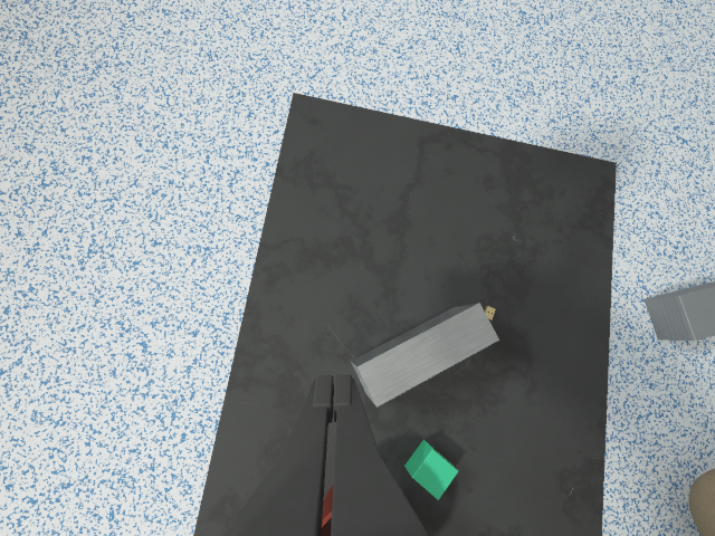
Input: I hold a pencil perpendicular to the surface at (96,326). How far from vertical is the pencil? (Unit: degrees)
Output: 0
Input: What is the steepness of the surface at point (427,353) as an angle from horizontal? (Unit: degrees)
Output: 0
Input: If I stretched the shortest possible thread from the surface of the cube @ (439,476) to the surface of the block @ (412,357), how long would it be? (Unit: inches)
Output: 2.3
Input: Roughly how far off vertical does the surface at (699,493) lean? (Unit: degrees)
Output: 26
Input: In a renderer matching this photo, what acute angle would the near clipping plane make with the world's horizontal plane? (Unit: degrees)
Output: 12
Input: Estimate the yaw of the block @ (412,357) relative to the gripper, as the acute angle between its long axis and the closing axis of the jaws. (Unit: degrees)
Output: 25
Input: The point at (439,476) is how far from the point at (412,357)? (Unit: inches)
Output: 4.2
